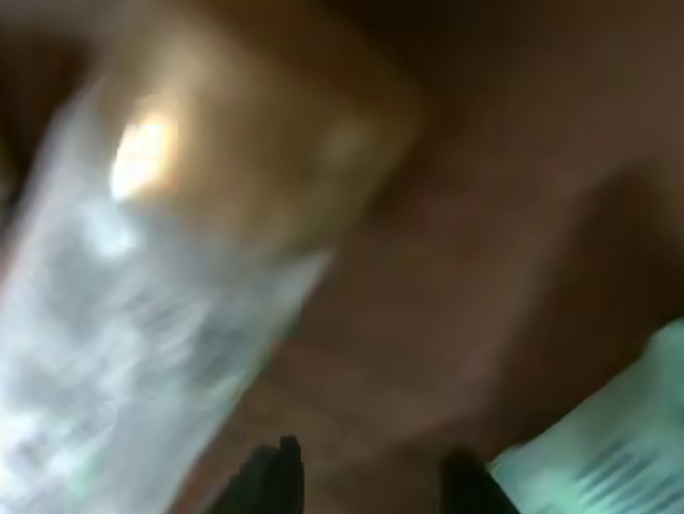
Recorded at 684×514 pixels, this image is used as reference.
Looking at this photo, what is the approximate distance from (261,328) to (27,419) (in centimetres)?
6.0

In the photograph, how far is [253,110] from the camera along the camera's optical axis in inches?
3.19

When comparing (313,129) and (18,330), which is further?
(18,330)

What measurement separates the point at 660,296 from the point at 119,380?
0.100 m

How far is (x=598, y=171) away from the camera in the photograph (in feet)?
0.367

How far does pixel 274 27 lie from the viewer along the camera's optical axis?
0.083 meters

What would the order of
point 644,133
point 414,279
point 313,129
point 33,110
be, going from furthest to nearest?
point 33,110 > point 414,279 > point 644,133 > point 313,129

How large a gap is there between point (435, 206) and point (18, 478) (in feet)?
0.367

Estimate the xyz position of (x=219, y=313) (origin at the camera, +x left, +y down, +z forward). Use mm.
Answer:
(19, 9, 98)

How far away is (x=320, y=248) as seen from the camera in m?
0.100

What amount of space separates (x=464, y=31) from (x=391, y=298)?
0.057 m

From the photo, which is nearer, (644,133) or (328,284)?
(644,133)

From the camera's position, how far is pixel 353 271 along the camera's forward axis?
137 mm

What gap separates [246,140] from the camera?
8.3 cm

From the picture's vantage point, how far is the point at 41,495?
0.141 m

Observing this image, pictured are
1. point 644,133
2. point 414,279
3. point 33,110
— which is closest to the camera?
point 644,133

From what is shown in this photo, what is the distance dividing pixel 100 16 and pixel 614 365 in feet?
0.433

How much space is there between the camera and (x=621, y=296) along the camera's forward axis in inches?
4.66

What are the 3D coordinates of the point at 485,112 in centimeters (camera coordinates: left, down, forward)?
(-2.7, -2.7, 11.5)

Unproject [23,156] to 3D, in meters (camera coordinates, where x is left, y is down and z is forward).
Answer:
(0.080, -0.025, 0.157)

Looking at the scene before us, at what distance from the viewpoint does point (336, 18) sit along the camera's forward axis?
0.119 m

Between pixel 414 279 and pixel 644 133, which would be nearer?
pixel 644 133

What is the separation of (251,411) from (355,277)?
0.166ft
